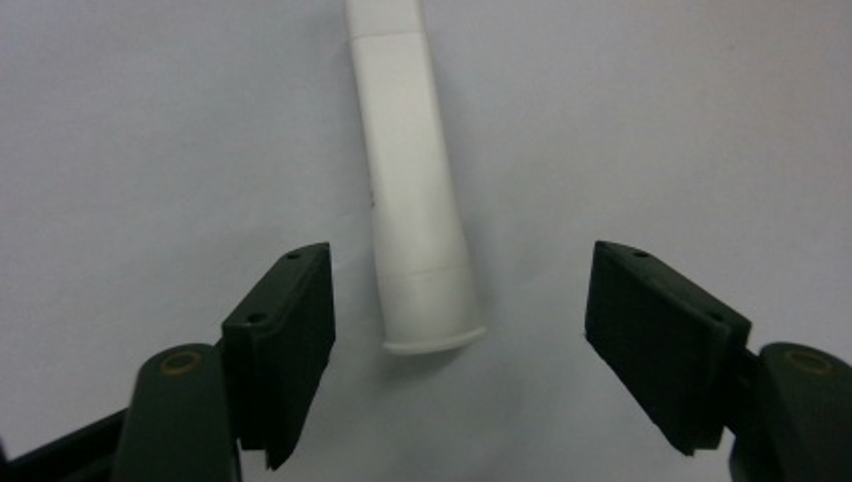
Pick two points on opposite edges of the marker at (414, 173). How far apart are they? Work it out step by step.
Actual size ≈ 2.0 cm
Edge pixels: (369, 179), (449, 169)
Size in the image = sqrt((449 - 369)^2 + (179 - 169)^2) = 81 px
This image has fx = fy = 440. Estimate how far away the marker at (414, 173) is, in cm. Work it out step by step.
Depth = focal length * actual size / size in the image = 440 * 2.0 / 81 = 10.9 cm
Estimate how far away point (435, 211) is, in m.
0.11
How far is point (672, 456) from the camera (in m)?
0.13
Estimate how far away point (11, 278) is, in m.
0.11
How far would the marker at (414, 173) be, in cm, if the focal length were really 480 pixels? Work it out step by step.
Depth = focal length * actual size / size in the image = 480 * 2.0 / 81 = 11.9 cm
